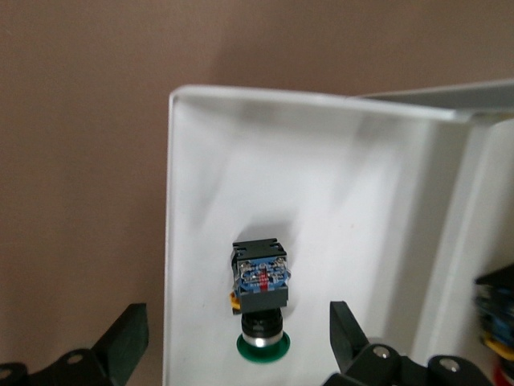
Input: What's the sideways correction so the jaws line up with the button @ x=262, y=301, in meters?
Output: Relative to the jaws, the side-to-side position of the button @ x=262, y=301 is 0.013 meters to the right.
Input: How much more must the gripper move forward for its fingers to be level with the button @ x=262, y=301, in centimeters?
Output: For the fingertips to be even with the button @ x=262, y=301, the arm must advance 2.6 centimeters.
